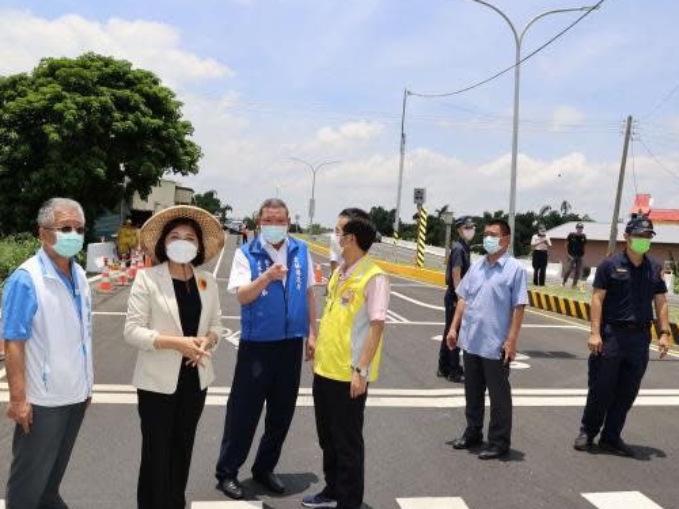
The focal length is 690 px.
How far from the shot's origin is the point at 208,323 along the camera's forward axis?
3768 millimetres

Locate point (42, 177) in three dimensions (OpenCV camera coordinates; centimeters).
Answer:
(-1173, -305, 2705)

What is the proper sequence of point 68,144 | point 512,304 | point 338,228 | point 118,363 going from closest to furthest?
point 338,228
point 512,304
point 118,363
point 68,144

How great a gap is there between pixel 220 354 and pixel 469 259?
358cm

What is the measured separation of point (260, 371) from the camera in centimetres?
440

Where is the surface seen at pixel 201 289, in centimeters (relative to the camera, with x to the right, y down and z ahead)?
(-75, 19, 375)

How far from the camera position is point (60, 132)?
2705 centimetres

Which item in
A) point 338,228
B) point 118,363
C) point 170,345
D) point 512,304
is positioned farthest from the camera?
point 118,363

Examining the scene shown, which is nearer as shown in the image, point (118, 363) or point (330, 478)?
point (330, 478)

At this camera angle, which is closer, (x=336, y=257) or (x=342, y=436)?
(x=342, y=436)

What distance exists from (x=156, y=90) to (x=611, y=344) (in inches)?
1122

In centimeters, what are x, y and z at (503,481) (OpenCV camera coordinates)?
(116, 162, 490)

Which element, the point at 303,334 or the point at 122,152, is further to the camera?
the point at 122,152

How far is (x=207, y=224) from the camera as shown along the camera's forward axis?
3.80 meters

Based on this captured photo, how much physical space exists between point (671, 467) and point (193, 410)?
12.5ft

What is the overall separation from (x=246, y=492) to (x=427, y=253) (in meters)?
45.2

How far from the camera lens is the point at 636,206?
2922cm

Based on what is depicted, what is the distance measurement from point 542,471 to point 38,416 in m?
3.58

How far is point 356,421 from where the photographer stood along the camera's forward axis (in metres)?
4.06

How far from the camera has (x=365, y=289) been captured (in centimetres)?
400

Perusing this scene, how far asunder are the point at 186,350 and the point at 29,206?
2720cm

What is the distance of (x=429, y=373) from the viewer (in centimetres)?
853

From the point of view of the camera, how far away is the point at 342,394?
4.04 meters
